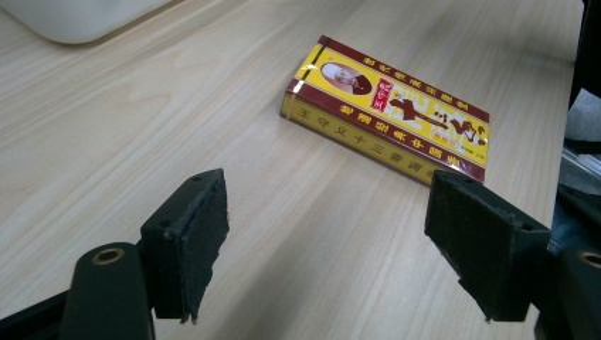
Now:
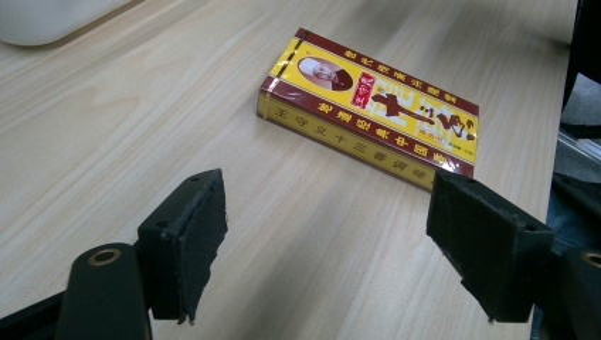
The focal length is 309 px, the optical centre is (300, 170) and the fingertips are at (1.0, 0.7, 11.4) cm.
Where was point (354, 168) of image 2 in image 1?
[371, 168]
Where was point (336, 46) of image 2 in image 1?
[355, 52]
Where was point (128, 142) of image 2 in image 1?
[160, 135]
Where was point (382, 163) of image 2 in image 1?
[397, 164]
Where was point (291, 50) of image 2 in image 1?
[314, 55]
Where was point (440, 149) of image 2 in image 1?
[453, 152]
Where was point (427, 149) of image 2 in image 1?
[441, 152]
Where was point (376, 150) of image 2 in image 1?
[393, 152]
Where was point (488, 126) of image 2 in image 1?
[497, 134]
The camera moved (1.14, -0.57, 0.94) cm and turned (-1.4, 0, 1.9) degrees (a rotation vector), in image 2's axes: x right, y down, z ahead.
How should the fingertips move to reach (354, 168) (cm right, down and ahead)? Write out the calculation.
In image 1: (371, 168)
Lens distortion: small
Without the rotation = (371, 168) rotated by (1.4, 0, -1.9) degrees = (371, 158)
Disparity in x = 371 - 354 = 17 px
Pixels from centre = 371 - 300 = 71 px
Depth = (focal length * move right - pixels from centre * move ahead) / disparity = (309 * 1.14 - 71 * 0.94) / 17 = (352.26 - 66.74) / 17 = 285.52 / 17 = 16.8 cm
Right of the camera = (x - centre x) * depth / focal length = (354 - 300) * 16.8 / 309 = 2.9 cm
Down from the camera = (y - centre y) * depth / focal length = (168 - 170) * 16.8 / 309 = -0.1 cm
Offset = (right, down, depth) - fingertips = (2.9, -0.1, 16.8) - (1.0, 0.7, 11.4) = (1.9, -0.8, 5.4) cm
Between the fingers? no
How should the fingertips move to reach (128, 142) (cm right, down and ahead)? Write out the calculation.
In image 1: (160, 135)
Lens distortion: small
Without the rotation = (160, 135) rotated by (1.4, 0, -1.9) degrees = (158, 132)
Disparity in x = 158 - 128 = 30 px
Pixels from centre = 158 - 300 = -142 px
Depth = (focal length * move right - pixels from centre * move ahead) / disparity = (309 * 1.14 - (-142) * 0.94) / 30 = (352.26 - (-133.48)) / 30 = 485.74 / 30 = 16.2 cm
Right of the camera = (x - centre x) * depth / focal length = (128 - 300) * 16.2 / 309 = -9.0 cm
Down from the camera = (y - centre y) * depth / focal length = (142 - 170) * 16.2 / 309 = -1.5 cm
Offset = (right, down, depth) - fingertips = (-9.0, -1.5, 16.2) - (1.0, 0.7, 11.4) = (-10.0, -2.2, 4.8) cm
Between the fingers? no
